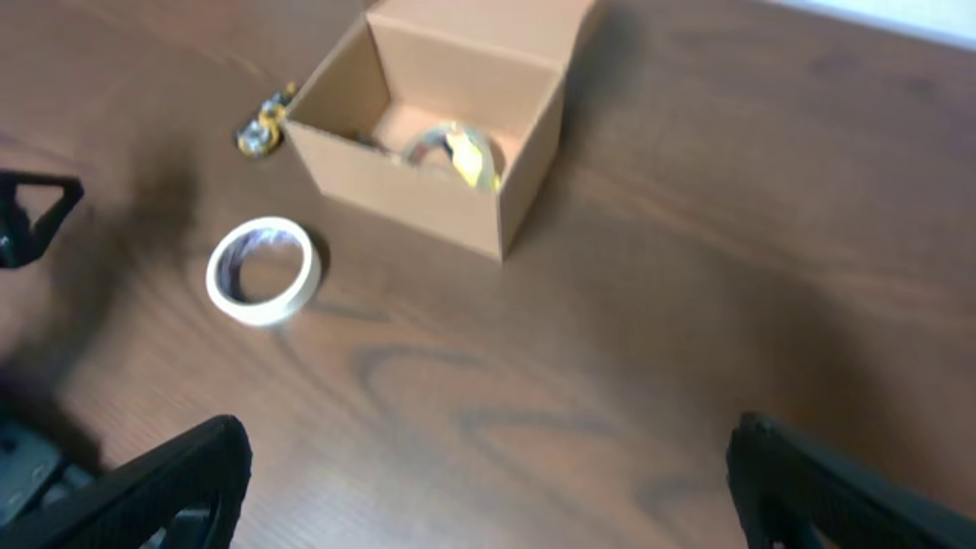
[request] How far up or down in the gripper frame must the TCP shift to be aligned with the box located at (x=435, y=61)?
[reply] up by 5.9 centimeters
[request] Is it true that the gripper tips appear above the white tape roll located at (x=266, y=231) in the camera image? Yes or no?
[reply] no
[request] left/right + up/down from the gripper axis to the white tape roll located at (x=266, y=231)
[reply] left by 19.6 centimeters, down by 7.8 centimeters
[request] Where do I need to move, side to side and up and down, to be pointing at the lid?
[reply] right by 4.0 centimeters, up by 8.6 centimeters
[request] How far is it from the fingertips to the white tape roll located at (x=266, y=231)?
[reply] approx. 40.2 centimeters
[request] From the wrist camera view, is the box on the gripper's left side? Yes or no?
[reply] yes
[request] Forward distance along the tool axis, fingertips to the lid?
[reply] approx. 39.4 centimeters
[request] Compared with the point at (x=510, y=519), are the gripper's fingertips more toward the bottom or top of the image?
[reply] top
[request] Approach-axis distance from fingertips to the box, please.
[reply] approx. 41.3 centimeters
